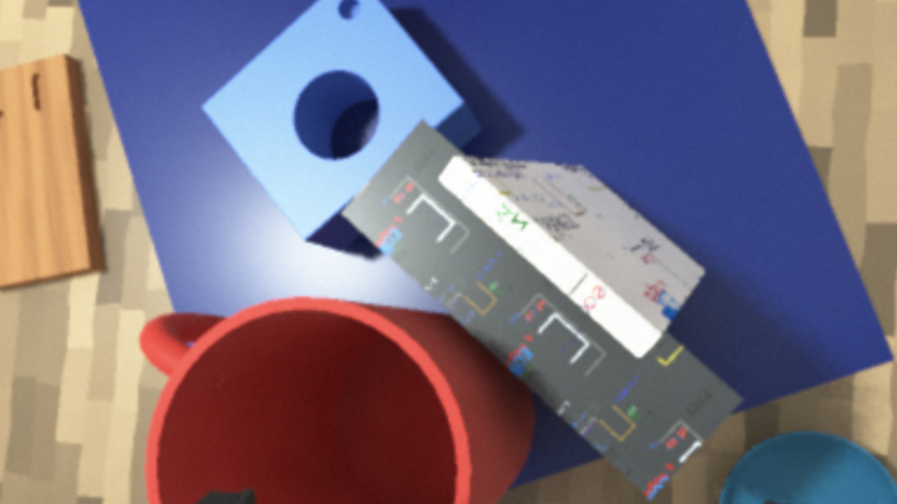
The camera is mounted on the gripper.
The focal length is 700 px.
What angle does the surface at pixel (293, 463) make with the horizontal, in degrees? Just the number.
90

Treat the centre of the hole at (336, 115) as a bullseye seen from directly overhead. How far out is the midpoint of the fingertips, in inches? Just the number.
5.6

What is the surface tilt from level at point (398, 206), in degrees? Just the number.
0

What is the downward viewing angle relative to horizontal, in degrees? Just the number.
74

